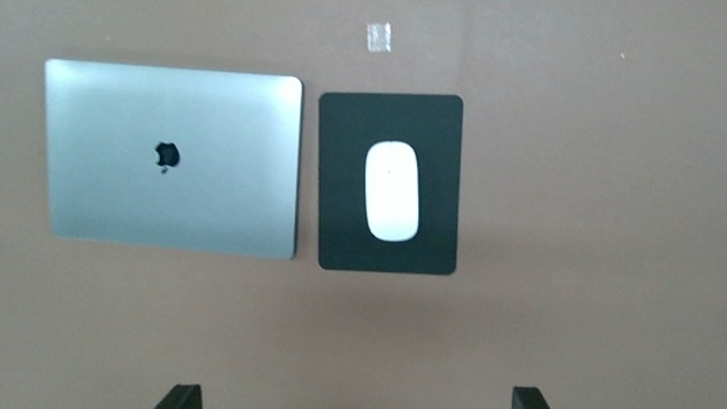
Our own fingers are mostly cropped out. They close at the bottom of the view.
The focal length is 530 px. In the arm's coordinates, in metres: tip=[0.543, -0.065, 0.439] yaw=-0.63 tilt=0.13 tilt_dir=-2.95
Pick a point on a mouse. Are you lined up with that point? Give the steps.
Mouse: pixel (391, 160)
Spot straight below the gripper: (417, 183)
Offset right in the image ≈ -0.028 m
Offset up in the image ≈ 0.028 m
Image right, in the arm's axes = (cos(yaw), sin(yaw)) = (cos(-0.63), sin(-0.63)) = (0.808, -0.589)
Image up, in the arm's axes = (-sin(yaw), cos(yaw)) = (0.589, 0.808)
Move = offset right × image right + offset up × image up = -0.028 × (0.808, -0.589) + 0.028 × (0.589, 0.808) = (-0.006, 0.039) m
New position = tip + move = (0.543, -0.065) + (-0.006, 0.039) = (0.537, -0.026) m
Length of the move = √((-0.006)² + 0.039²) = 0.039 m
Lined up (within 0.02 m)? 0.039 ≥ 0.02, so no
